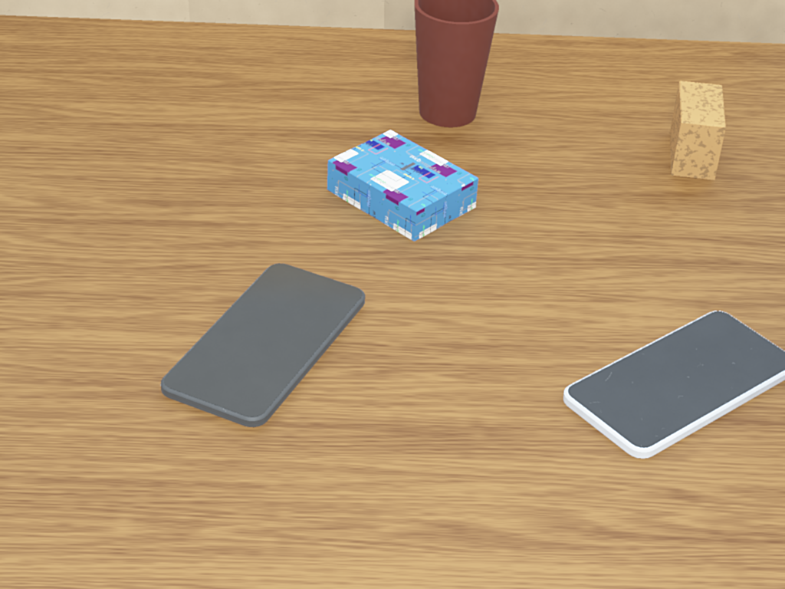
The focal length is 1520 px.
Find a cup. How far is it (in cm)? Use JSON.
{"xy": [452, 57], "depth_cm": 118.8}
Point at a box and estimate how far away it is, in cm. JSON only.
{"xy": [697, 130], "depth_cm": 116.5}
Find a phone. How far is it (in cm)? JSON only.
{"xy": [263, 345], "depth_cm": 98.6}
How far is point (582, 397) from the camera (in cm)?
96.1
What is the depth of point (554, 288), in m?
1.066
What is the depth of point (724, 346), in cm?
101.0
